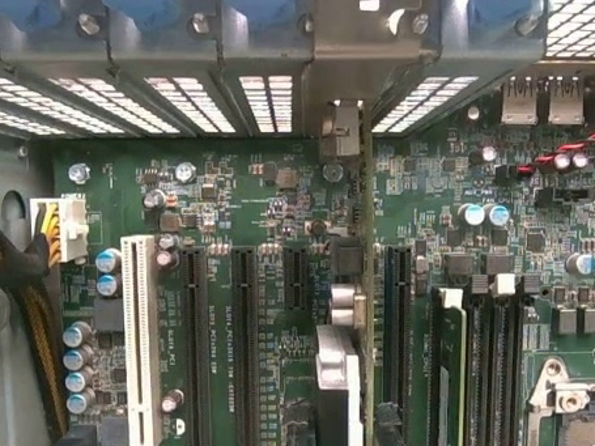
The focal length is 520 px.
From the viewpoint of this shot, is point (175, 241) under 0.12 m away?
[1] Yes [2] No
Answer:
2
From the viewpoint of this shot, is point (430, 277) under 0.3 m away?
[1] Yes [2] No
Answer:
1
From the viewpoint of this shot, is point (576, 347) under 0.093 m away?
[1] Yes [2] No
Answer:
2
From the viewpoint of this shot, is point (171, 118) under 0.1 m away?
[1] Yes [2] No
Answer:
2
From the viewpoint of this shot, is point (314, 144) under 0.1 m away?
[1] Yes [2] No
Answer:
2
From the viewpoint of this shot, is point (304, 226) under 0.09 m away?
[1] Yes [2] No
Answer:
2
